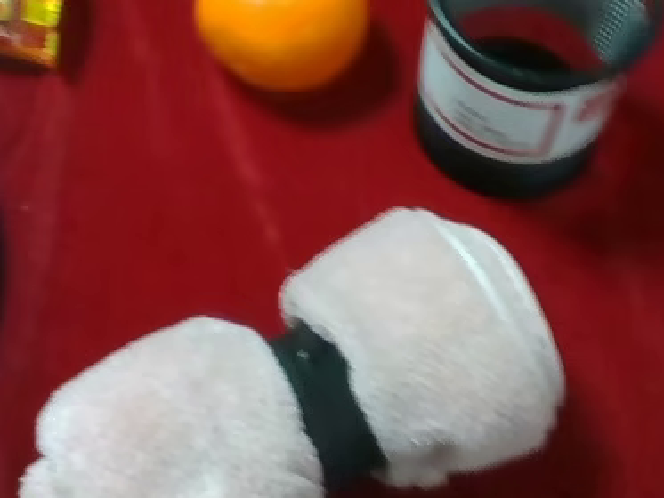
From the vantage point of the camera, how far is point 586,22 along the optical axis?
1.467 ft

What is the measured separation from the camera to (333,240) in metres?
0.454

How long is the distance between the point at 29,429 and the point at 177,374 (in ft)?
0.324

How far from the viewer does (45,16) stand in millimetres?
474

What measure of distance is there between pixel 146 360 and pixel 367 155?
0.159 meters

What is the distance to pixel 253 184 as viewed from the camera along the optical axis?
0.463 m

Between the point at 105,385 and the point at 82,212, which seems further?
the point at 82,212

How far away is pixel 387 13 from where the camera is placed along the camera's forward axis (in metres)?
0.504

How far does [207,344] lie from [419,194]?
143mm

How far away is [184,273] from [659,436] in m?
0.196

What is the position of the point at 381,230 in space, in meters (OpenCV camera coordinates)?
(0.018, -0.007, 0.387)

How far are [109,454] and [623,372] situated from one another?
0.208 meters

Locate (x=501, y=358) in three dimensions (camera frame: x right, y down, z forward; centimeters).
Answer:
(5.5, 3.5, 35.6)

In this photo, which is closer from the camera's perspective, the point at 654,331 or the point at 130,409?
the point at 130,409

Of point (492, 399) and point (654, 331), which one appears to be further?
point (654, 331)

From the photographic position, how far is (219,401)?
346 millimetres

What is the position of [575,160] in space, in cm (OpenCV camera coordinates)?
(10.2, -3.7, 45.3)

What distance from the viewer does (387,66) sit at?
491mm

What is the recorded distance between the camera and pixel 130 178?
463 millimetres

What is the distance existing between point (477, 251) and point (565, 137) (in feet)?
0.267

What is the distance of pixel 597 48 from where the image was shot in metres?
0.447
